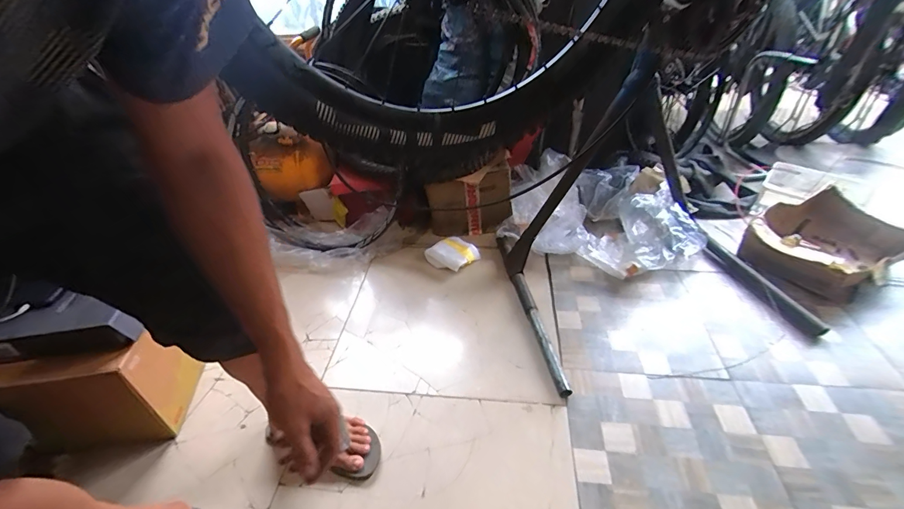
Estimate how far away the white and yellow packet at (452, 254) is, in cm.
134.0
